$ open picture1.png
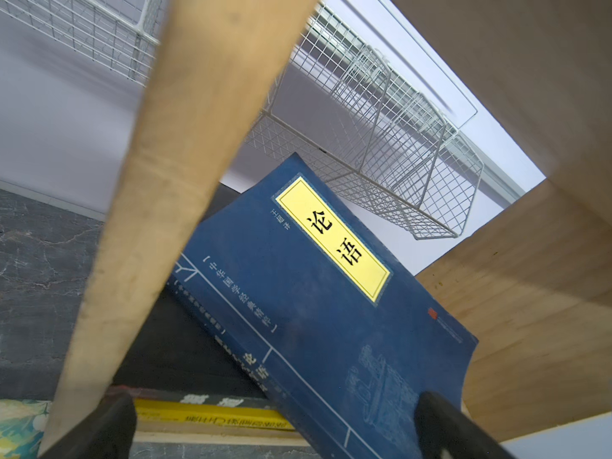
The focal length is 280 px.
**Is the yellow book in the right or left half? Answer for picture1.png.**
left

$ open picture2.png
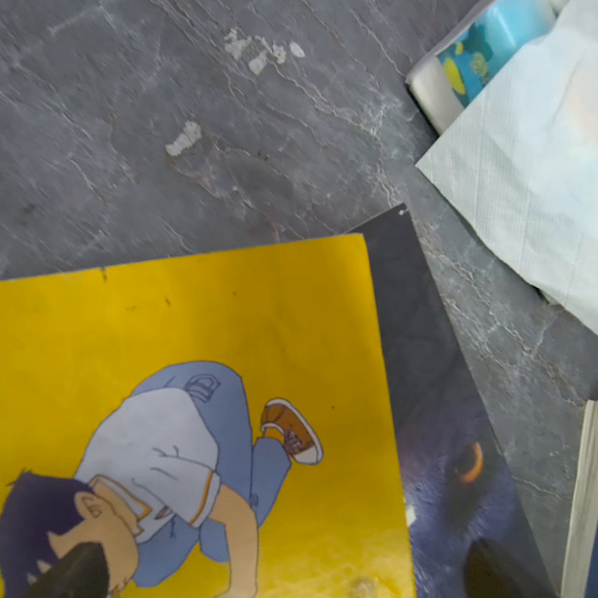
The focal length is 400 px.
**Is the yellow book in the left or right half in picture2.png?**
left

